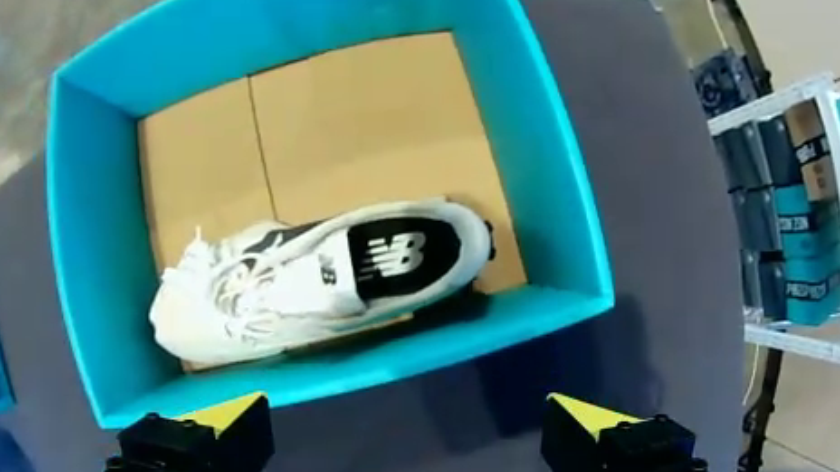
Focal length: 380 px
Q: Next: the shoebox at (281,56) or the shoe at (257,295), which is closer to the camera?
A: the shoe
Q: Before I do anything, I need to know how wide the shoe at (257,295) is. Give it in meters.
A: 0.074 meters
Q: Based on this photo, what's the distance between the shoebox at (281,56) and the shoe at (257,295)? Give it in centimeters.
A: 23.7 centimeters
